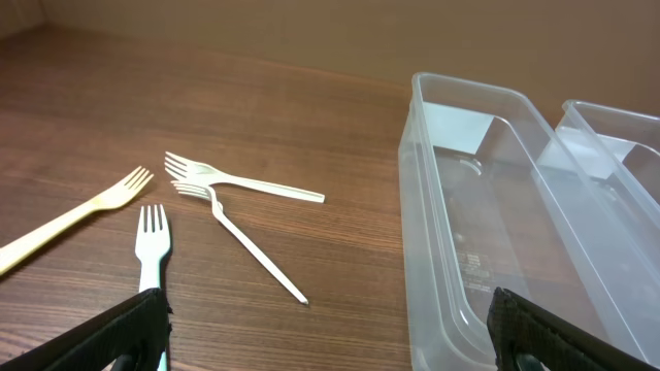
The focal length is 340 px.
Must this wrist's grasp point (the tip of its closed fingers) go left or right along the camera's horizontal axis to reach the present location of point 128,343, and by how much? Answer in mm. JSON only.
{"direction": "left", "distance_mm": 46}

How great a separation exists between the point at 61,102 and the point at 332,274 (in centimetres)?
39.7

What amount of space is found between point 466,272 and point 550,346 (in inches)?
9.69

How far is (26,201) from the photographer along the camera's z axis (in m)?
0.287

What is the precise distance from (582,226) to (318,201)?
0.231 metres

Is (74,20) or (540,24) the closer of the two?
(540,24)

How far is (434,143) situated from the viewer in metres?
0.428

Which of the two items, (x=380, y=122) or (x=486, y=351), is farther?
(x=380, y=122)

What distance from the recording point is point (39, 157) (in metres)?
0.330

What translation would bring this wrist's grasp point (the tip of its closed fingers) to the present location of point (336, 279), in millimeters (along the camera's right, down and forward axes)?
(6, 43, 180)

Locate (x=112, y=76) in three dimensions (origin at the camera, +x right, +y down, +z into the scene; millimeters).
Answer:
(-308, -156, 469)

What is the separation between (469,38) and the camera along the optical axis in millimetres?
536

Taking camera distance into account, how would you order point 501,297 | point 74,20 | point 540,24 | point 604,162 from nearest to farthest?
point 501,297, point 604,162, point 540,24, point 74,20

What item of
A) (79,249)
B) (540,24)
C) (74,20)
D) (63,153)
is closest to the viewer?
(79,249)

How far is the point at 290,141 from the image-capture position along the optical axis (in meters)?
0.413

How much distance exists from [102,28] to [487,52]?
65.9cm

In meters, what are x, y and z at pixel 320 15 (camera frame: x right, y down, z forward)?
(-0.017, -0.274, 0.534)

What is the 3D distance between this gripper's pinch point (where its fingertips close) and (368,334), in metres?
0.168

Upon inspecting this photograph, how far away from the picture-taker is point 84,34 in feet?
1.840

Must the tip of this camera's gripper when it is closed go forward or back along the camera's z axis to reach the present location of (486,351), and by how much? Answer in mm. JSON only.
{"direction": "forward", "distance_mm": 58}

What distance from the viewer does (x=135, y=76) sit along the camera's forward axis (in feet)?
1.571

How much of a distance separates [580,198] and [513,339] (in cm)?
25.8

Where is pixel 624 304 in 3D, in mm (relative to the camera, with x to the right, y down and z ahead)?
(206, 83, 232)

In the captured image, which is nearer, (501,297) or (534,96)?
(501,297)

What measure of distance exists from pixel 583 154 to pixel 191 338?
0.392 metres

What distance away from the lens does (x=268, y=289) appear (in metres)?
0.260

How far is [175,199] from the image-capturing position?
0.315 metres
